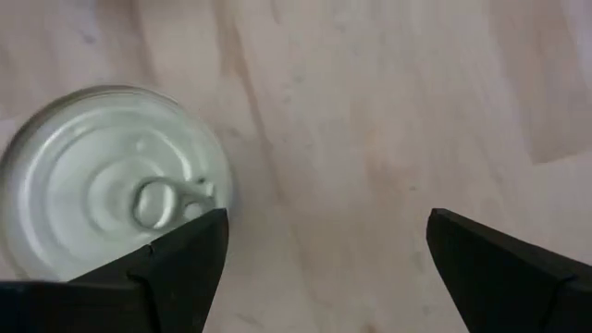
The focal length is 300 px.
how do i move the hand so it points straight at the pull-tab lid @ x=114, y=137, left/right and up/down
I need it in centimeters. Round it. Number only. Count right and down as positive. -10, -2
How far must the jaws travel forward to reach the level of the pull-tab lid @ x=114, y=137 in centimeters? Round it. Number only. 5
